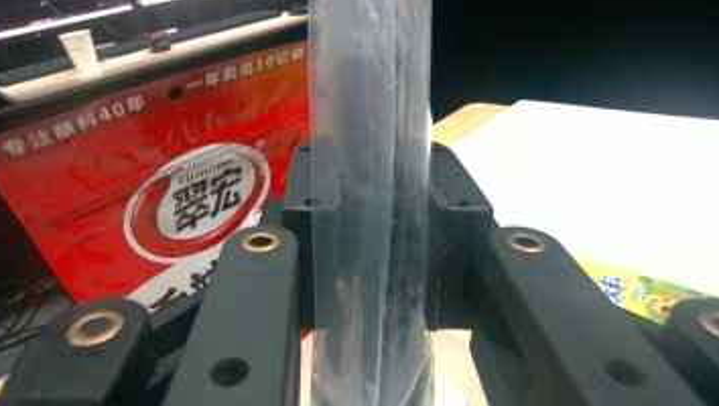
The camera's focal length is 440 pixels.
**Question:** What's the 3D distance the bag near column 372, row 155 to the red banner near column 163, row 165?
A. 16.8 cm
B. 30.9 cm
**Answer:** A

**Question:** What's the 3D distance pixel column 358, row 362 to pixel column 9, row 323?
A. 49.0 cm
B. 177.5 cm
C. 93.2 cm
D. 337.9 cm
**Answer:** B

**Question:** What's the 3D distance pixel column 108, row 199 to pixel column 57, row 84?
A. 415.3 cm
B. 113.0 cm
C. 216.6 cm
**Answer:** B

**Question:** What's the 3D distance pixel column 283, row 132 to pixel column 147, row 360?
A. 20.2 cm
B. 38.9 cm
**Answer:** A

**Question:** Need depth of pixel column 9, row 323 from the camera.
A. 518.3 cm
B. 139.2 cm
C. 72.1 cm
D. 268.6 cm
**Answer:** B

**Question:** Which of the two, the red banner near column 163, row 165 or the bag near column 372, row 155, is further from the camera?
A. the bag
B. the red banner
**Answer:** B

